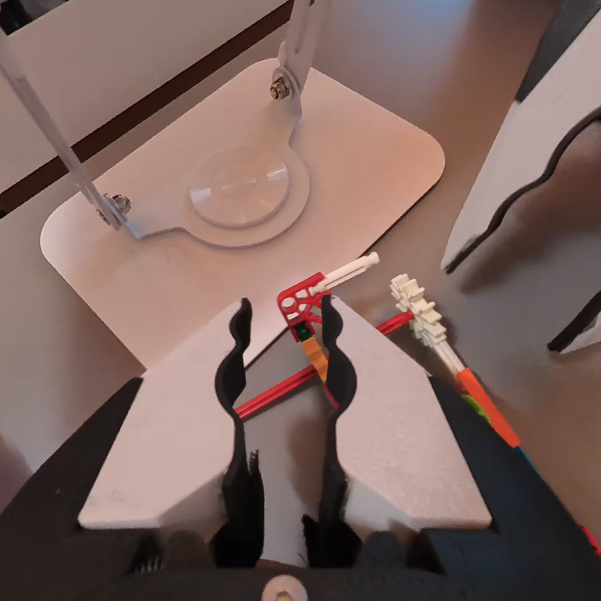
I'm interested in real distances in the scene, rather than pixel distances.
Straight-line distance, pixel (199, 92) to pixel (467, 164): 0.20 meters.
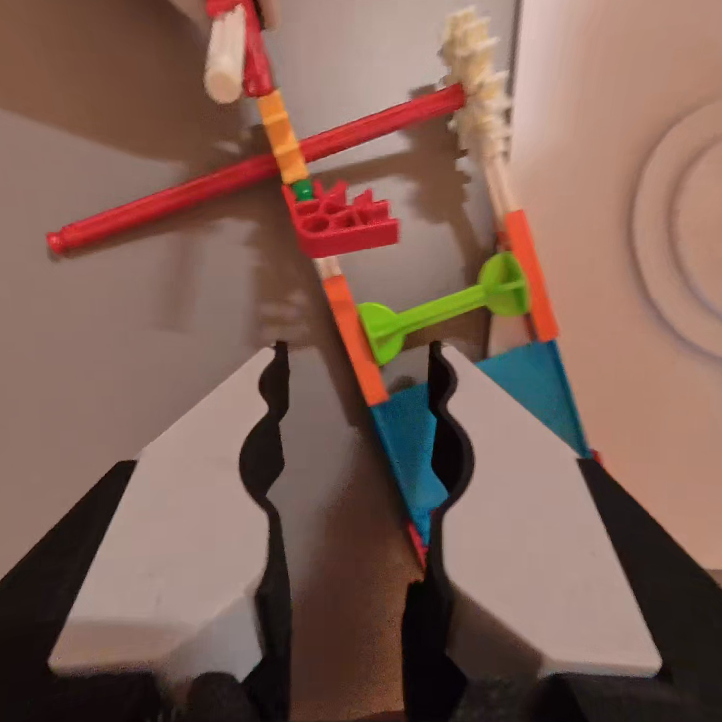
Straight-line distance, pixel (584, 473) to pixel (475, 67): 0.11 meters.
